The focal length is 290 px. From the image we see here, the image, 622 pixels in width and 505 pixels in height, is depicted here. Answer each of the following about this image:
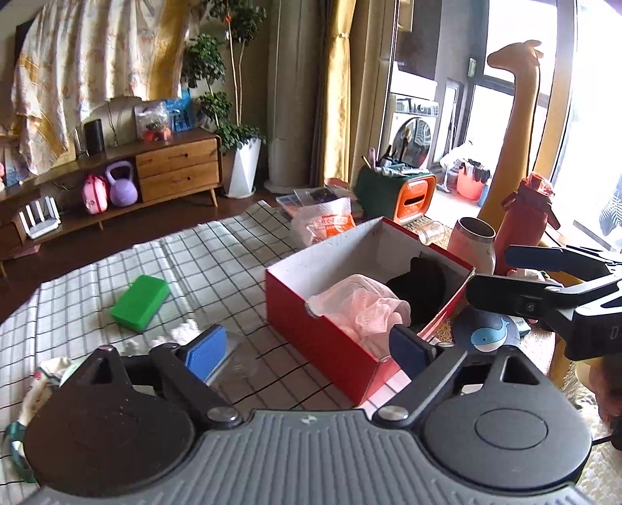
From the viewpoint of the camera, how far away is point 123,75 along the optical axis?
111.5cm

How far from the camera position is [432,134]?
6.627 feet

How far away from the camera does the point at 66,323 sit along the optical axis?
1.238ft

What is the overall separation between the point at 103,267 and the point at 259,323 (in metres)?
0.37

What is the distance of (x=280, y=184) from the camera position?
1.92 metres

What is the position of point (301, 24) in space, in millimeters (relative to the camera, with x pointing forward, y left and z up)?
(1278, 41, 1338)

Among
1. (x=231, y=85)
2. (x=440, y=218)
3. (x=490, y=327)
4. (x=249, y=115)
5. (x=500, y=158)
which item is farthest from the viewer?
(x=440, y=218)

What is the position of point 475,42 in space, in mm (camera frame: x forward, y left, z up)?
(1861, -1599, 2054)

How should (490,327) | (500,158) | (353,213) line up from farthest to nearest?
(500,158), (353,213), (490,327)

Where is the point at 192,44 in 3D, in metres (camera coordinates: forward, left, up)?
(1.197, 0.643, 1.177)

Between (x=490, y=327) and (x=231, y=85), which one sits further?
(x=231, y=85)

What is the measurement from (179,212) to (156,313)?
4.529ft

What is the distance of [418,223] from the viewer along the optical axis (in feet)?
2.44

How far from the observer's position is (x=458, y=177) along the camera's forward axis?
234.6cm

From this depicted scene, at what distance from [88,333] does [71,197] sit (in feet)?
5.04

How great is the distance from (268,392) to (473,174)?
8.402 ft

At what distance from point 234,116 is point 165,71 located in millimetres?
542

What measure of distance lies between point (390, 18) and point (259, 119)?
107.2 cm

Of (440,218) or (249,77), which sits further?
(440,218)

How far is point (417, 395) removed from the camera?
0.211 feet

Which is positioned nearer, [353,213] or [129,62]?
[353,213]

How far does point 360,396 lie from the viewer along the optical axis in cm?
31.6

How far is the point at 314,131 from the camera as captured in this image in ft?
5.53
